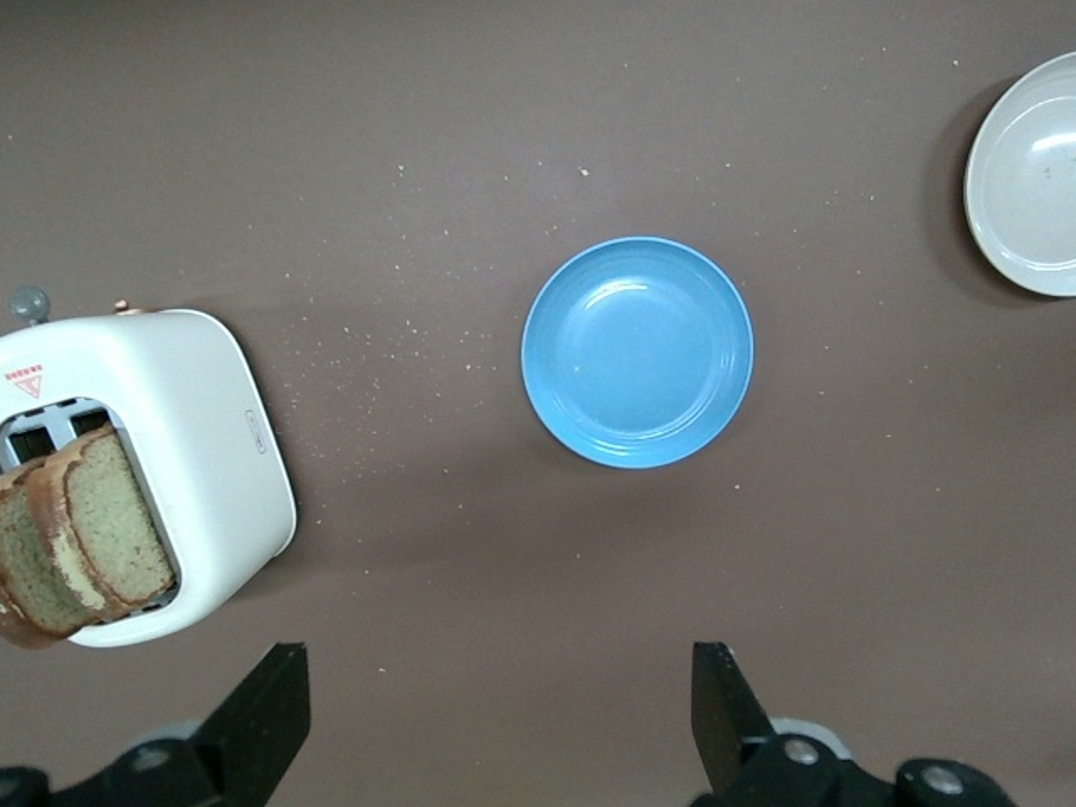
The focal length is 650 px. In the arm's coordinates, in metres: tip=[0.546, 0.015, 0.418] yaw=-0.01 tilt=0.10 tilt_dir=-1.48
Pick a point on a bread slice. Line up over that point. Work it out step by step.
Bread slice: at (88, 505)
Spot straight below the gripper: (526, 394)
Error right in the picture ≈ -0.251 m
Error up in the picture ≈ -0.028 m
Picture right, in the arm's axes = (cos(yaw), sin(yaw)) = (cos(-0.01), sin(-0.01)) = (1.000, -0.010)
Picture up, in the arm's axes = (-sin(yaw), cos(yaw)) = (0.010, 1.000)
Move = error right × picture right + error up × picture up = -0.251 × (1.000, -0.010) + (-0.028) × (0.010, 1.000) = (-0.251, -0.025) m
New position = tip + move = (0.546, 0.015) + (-0.251, -0.025) = (0.295, -0.010) m
Length of the move = √((-0.251)² + (-0.025)²) = 0.252 m
Lined up to begin with (within 0.02 m)? 0.252 ≥ 0.02, so no
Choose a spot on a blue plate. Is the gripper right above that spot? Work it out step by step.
Blue plate: at (636, 335)
Spot straight below the gripper: (526, 394)
Error right in the picture ≈ 0.097 m
Error up in the picture ≈ 0.048 m
Picture right, in the arm's axes = (cos(yaw), sin(yaw)) = (cos(-0.01), sin(-0.01)) = (1.000, -0.010)
Picture up, in the arm's axes = (-sin(yaw), cos(yaw)) = (0.010, 1.000)
Move = error right × picture right + error up × picture up = 0.097 × (1.000, -0.010) + 0.048 × (0.010, 1.000) = (0.097, 0.047) m
New position = tip + move = (0.546, 0.015) + (0.097, 0.047) = (0.643, 0.062) m
Length of the move = √(0.097² + 0.047²) = 0.108 m
Lined up (within 0.02 m)? 0.108 ≥ 0.02, so no
